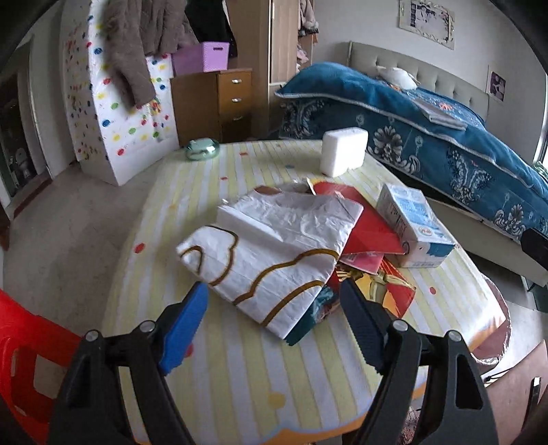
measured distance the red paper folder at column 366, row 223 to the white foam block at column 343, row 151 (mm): 159
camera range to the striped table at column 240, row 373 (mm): 119
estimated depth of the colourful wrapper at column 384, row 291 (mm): 146
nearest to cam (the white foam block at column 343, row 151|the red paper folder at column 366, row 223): red paper folder
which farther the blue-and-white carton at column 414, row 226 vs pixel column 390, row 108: pixel column 390, row 108
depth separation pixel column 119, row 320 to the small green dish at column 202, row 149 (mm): 208
